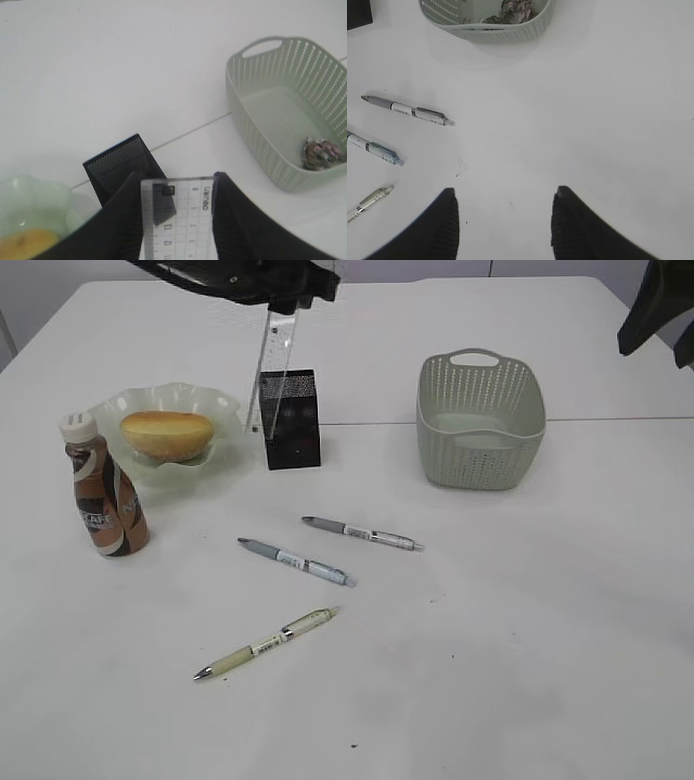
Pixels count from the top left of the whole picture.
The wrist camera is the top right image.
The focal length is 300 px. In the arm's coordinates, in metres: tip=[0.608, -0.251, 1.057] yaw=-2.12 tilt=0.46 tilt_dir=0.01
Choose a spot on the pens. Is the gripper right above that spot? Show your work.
Pens: pixel (355, 213)
Where the gripper would land: (553, 144)
Error right in the image ≈ -0.290 m
Error up in the image ≈ -0.105 m
Image right, in the arm's axes = (cos(yaw), sin(yaw)) = (cos(-2.12), sin(-2.12)) = (-0.522, -0.853)
Image up, in the arm's axes = (-sin(yaw), cos(yaw)) = (0.853, -0.522)
Move = error right * image right + error up * image up = -0.290 * (-0.522, -0.853) + (-0.105) * (0.853, -0.522) = (0.062, 0.302) m
Target = tip + move = (0.608, -0.251) + (0.062, 0.302) = (0.670, 0.051) m
Length of the move = sqrt(0.062^2 + 0.302^2) = 0.308 m
Lined up (within 0.02 m)? 0.308 >= 0.02, so no
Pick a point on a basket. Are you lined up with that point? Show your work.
Basket: pixel (492, 30)
Where the gripper would land: (553, 144)
Error right in the image ≈ -0.059 m
Error up in the image ≈ 0.128 m
Image right, in the arm's axes = (cos(yaw), sin(yaw)) = (cos(-2.12), sin(-2.12)) = (-0.522, -0.853)
Image up, in the arm's axes = (-sin(yaw), cos(yaw)) = (0.853, -0.522)
Move = error right * image right + error up * image up = -0.059 * (-0.522, -0.853) + 0.128 * (0.853, -0.522) = (0.140, -0.016) m
Target = tip + move = (0.608, -0.251) + (0.140, -0.016) = (0.748, -0.267) m
Length of the move = sqrt(0.140^2 + (-0.016)^2) = 0.141 m
Lined up (within 0.02 m)? 0.141 >= 0.02, so no
